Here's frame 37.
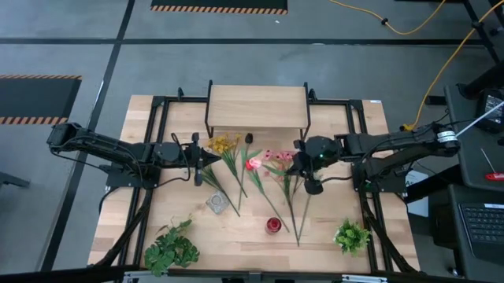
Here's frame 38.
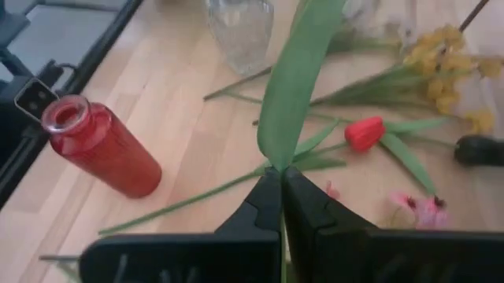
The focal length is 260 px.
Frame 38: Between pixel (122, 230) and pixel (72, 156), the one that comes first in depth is pixel (72, 156).
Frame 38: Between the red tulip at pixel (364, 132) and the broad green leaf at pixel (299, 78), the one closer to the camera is the broad green leaf.
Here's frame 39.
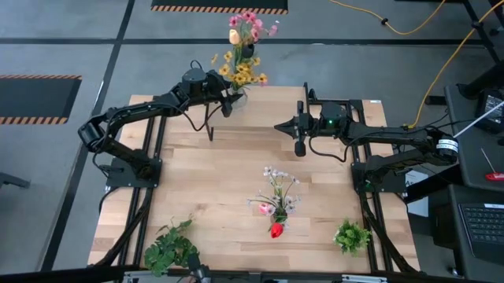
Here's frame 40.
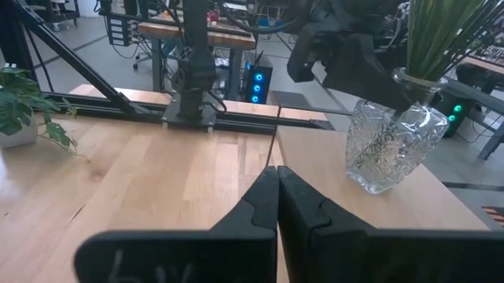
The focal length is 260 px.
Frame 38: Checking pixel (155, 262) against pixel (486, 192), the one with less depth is pixel (155, 262).
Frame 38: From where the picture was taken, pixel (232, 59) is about 0.349 m away.
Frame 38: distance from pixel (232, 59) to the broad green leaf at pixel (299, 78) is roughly 0.260 m
